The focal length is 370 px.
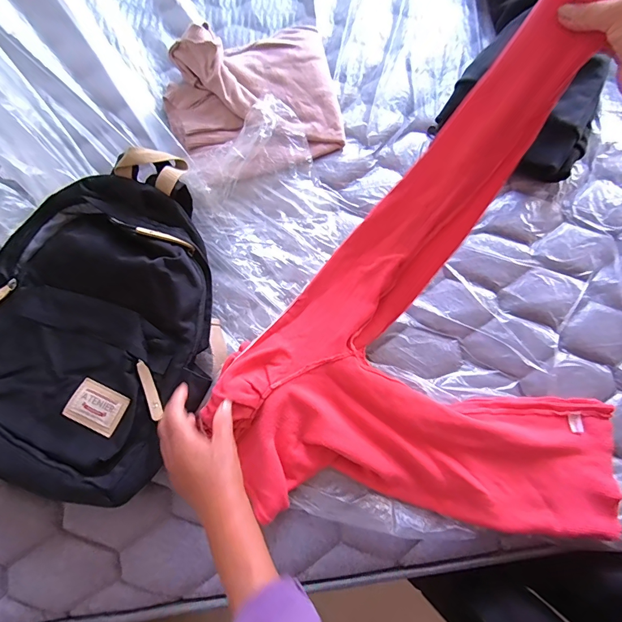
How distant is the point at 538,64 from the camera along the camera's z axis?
378 mm

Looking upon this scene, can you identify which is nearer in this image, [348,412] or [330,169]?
[348,412]

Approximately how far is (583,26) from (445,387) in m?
0.421

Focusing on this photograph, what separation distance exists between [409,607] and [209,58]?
4.879ft

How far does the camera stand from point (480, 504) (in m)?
0.492

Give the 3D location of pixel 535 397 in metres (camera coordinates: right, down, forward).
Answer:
(0.328, 0.126, 0.545)

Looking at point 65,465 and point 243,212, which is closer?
point 65,465

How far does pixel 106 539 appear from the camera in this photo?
1.663 ft

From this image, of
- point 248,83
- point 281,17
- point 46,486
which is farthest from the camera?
point 281,17

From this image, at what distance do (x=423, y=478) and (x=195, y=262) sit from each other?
429 mm

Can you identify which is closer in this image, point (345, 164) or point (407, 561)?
point (407, 561)

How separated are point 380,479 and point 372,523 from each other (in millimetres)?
57

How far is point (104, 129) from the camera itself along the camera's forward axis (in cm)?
59.1

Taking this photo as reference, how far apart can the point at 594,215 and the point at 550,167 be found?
12.5 cm

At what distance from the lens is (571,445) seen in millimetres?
523

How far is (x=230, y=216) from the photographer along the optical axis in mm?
599

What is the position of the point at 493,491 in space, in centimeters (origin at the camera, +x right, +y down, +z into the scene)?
(24.4, 24.0, 49.8)

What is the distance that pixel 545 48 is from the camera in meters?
0.365

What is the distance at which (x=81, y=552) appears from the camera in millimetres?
502

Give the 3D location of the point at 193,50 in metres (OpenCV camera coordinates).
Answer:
(-0.190, -0.422, 0.603)

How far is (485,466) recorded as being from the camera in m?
0.508

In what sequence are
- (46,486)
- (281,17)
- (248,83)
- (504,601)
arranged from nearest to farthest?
(46,486) → (504,601) → (248,83) → (281,17)

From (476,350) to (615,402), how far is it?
8.43 inches
